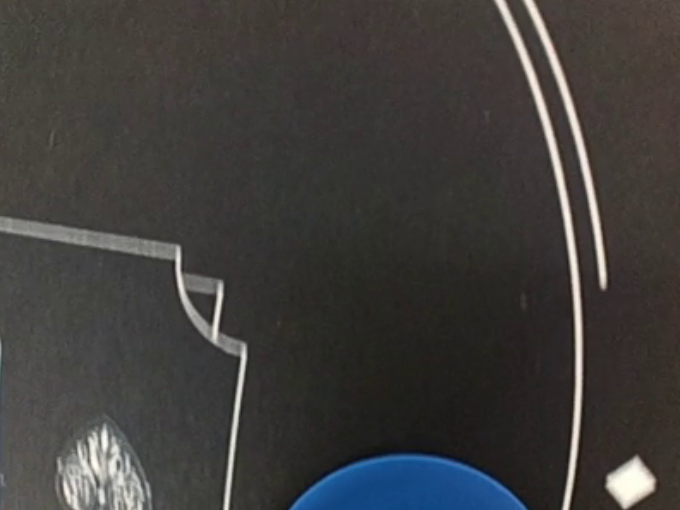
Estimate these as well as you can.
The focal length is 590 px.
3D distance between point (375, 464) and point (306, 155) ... 5 centimeters
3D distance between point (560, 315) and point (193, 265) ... 6 centimeters
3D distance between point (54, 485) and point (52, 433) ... 1 centimeter
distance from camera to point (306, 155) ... 10 centimeters
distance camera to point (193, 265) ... 10 centimeters
